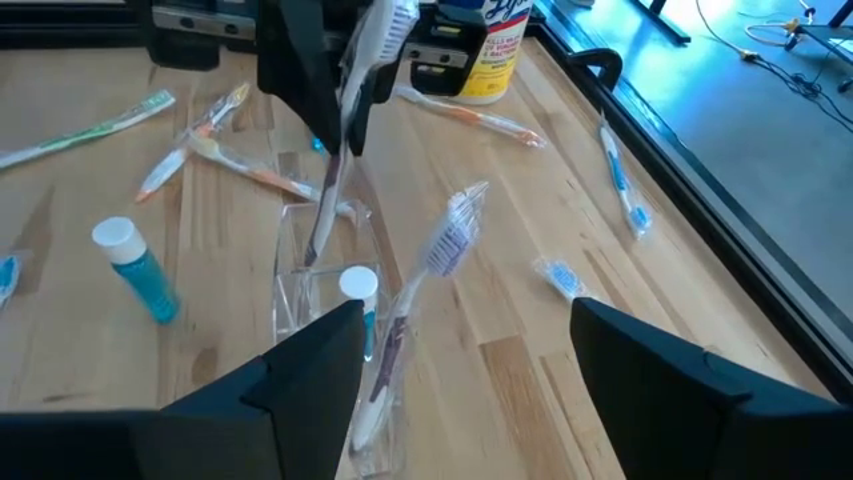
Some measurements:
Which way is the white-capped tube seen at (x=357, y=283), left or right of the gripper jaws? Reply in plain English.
left

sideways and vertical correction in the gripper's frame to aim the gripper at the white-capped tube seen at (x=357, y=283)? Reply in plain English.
It's 56 mm left and 57 mm down in the gripper's frame.

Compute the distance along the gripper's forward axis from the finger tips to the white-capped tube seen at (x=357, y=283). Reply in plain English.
Approx. 131 mm.

